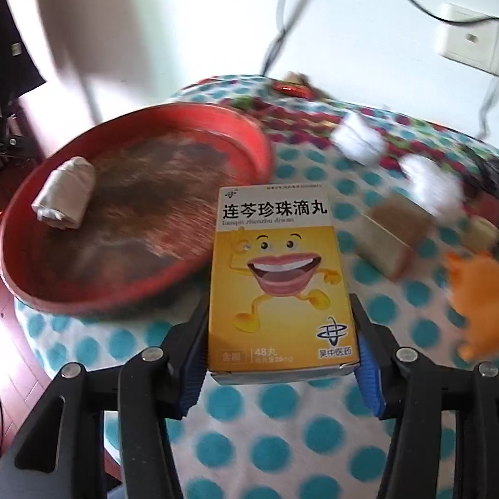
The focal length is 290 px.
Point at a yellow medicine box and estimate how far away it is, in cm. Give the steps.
Pixel: (279, 278)
Edges: (210, 285), (344, 280)
Size in pixels = sqrt((344 - 210)**2 + (285 - 280)**2) = 134 px
Physical size ~ 5.0 cm
Depth = focal length * physical size / size in pixels = 290 * 5.0 / 134 = 10.8 cm
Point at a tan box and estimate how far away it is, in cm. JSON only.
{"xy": [394, 238], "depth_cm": 18.9}
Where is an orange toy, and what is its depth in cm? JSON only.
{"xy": [483, 306], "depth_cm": 15.4}
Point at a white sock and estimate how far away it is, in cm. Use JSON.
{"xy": [66, 191], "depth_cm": 24.0}
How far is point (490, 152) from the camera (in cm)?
34.8
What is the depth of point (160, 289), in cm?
17.0
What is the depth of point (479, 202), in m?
0.24
